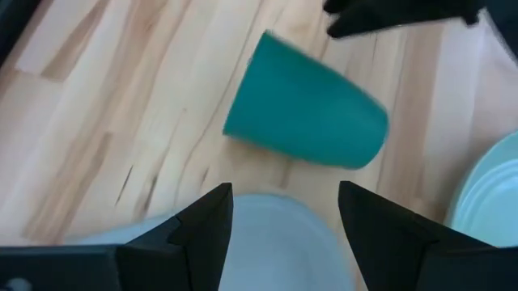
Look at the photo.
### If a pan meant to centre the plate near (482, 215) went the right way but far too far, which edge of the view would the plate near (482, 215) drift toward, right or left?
Left.

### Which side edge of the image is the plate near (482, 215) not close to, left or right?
Left.

